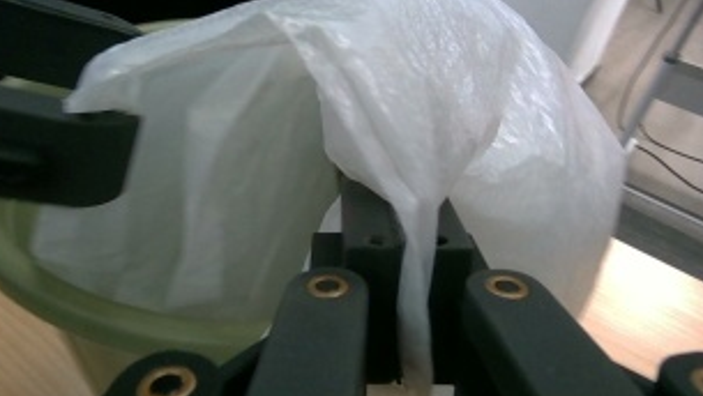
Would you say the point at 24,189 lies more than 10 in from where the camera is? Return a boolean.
False
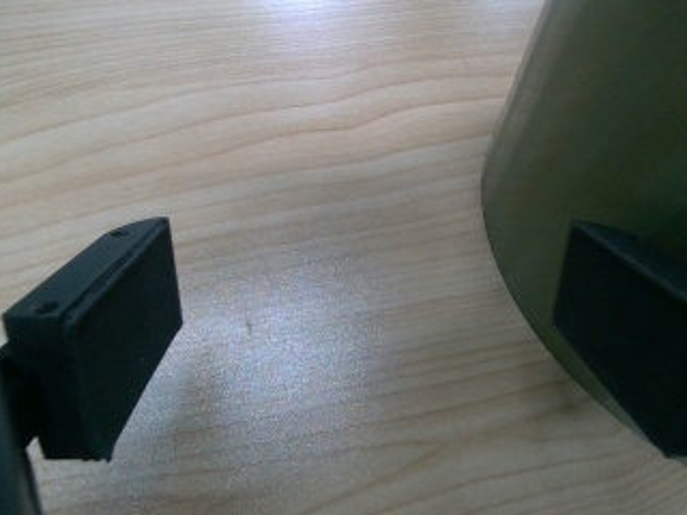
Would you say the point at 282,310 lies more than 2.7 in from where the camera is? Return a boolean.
True
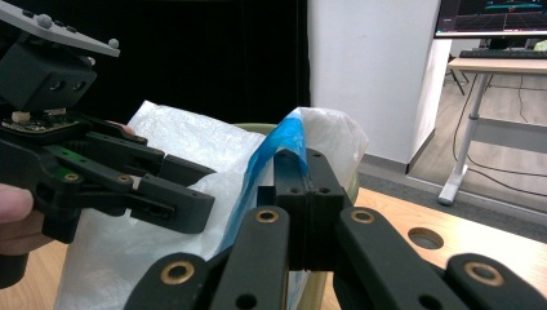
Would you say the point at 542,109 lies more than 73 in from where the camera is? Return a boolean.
True
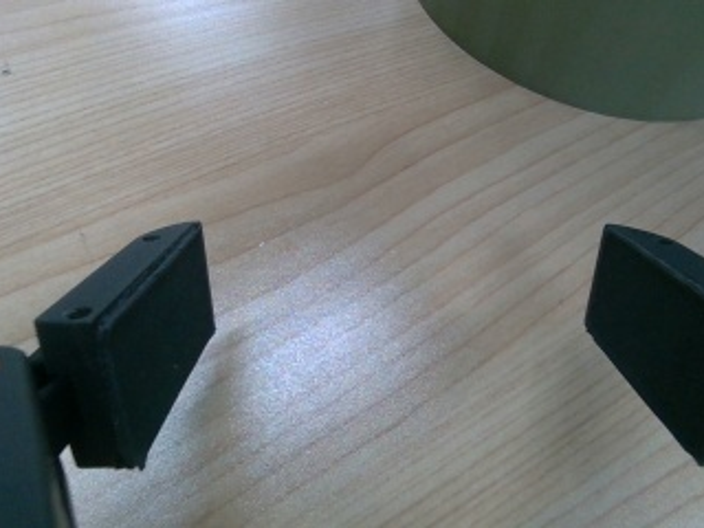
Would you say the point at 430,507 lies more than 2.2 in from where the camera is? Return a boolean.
True
